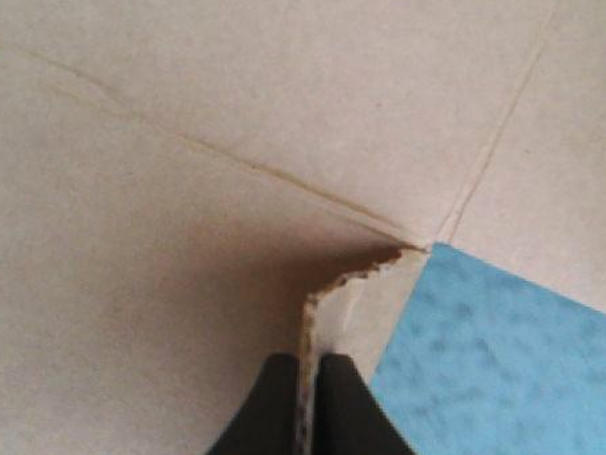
* **depth to the point at (146, 236):** 141 mm
* **viewer distance to the point at (494, 26):** 141 mm
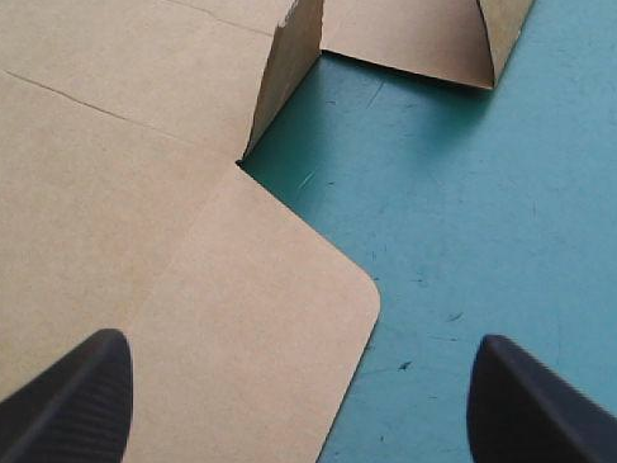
* **depth to the point at (528, 75):** 357 mm
* **viewer distance to the point at (316, 430):** 263 mm
